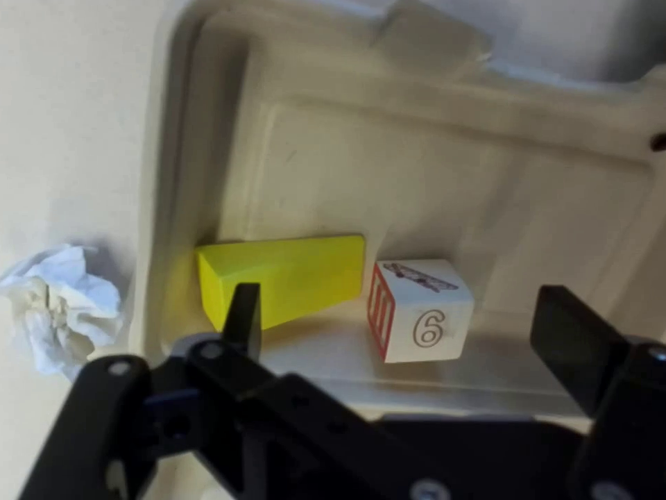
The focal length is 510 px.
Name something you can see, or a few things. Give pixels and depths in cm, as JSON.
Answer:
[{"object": "white wooden cube", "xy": [425, 313], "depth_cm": 18.6}, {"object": "beige open tray", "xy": [408, 174], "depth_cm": 19.5}, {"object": "yellow wedge-like block", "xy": [304, 273], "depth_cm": 19.1}]

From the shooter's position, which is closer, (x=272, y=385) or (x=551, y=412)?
(x=272, y=385)

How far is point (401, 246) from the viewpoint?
8.28 inches

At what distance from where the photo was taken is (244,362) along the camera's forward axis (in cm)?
11.2

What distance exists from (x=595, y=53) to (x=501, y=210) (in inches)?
2.52

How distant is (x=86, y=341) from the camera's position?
0.177 m

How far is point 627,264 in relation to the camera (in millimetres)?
234

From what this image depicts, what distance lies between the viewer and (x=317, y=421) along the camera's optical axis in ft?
0.284

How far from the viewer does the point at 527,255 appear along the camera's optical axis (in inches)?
8.83

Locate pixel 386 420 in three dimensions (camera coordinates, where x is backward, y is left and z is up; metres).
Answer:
(-0.100, -0.010, -0.033)

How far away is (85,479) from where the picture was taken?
7.7cm

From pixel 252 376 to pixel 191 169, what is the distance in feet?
0.283

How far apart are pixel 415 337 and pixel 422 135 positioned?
75 millimetres

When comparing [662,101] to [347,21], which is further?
[662,101]

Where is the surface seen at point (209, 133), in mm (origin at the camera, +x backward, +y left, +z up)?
(-168, 41, 39)

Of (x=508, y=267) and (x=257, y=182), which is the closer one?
(x=257, y=182)

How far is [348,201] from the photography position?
19.6 centimetres

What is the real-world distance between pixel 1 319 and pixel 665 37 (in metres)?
0.270
